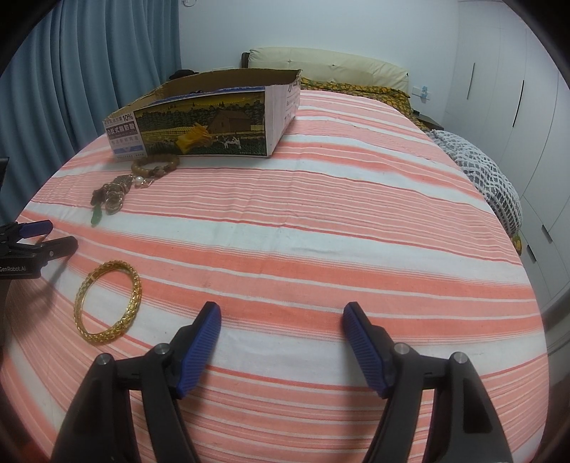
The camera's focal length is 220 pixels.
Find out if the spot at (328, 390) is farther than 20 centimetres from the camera No
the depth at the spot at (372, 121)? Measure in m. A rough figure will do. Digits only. 0.37
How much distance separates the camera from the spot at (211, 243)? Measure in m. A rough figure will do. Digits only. 0.16
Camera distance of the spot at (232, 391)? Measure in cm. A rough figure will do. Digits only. 9
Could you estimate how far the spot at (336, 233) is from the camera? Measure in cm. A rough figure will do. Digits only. 16
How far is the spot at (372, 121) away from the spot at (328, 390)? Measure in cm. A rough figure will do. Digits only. 46
